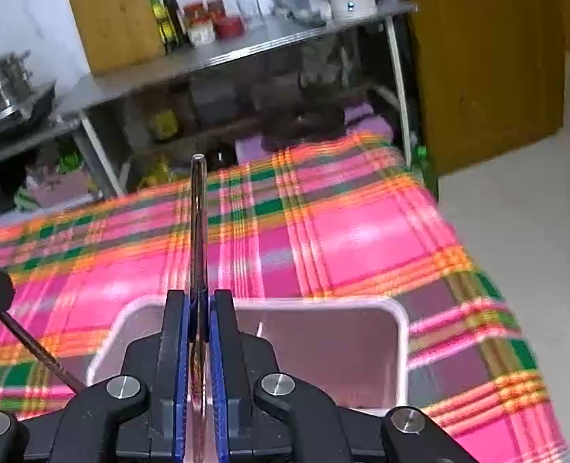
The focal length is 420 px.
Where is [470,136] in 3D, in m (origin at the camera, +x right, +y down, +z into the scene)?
(0.762, -0.357, 1.550)

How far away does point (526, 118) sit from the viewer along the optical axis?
157.6 centimetres

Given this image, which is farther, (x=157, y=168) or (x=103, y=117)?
(x=157, y=168)

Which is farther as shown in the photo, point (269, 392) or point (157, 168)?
point (157, 168)

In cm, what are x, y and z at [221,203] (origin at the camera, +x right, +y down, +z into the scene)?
(-8.3, -3.7, 54.8)

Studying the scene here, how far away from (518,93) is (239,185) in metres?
1.493

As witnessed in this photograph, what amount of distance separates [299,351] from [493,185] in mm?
1573

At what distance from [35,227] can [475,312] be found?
641mm

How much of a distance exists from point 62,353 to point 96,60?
1.381m

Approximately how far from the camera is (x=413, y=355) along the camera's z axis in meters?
0.306

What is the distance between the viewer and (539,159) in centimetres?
157.9

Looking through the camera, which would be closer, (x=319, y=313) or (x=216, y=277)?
(x=319, y=313)

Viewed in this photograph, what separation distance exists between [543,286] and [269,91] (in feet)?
3.875

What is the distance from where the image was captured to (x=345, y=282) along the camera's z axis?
0.388m

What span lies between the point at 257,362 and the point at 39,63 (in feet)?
5.743

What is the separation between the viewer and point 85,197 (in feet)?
4.143

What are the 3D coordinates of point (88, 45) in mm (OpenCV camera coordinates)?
(-729, -712, 1362)

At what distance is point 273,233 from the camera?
47.1 cm

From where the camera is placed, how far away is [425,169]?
141.6 centimetres

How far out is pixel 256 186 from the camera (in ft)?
1.840

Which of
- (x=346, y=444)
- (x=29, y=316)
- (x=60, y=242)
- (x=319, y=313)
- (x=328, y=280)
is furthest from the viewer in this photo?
(x=60, y=242)

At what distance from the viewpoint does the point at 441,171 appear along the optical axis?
161.2cm

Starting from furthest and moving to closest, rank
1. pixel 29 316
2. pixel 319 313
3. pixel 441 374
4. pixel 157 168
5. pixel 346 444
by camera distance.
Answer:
pixel 157 168, pixel 29 316, pixel 441 374, pixel 319 313, pixel 346 444
